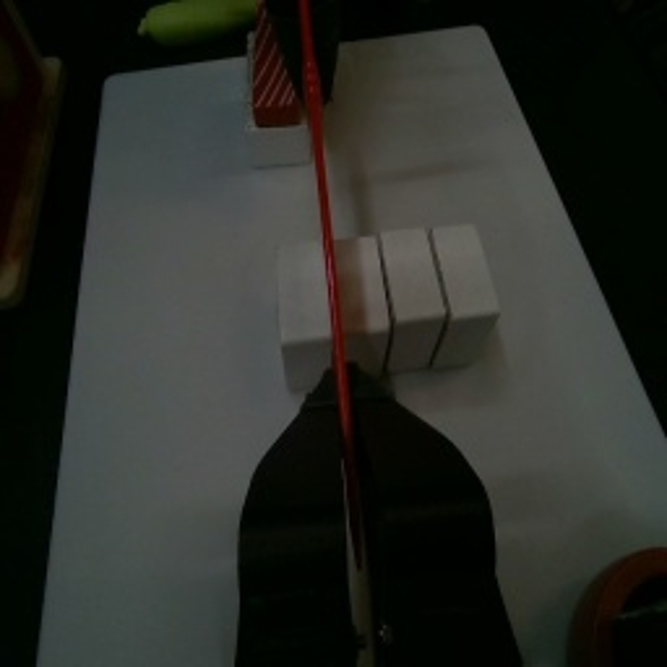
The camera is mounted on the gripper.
Q: What is the depth value of the white board @ (157, 313)? [inches] Number only.
A: 8.0
Q: What's the distance from my viewpoint to pixel (501, 139)? [inches] Number only.
A: 9.7
Q: How far from the camera would you say pixel (201, 95) is? [inches] Number only.
A: 10.0
Q: So which is further, pixel (40, 488) or pixel (582, 298)?
A: pixel (582, 298)
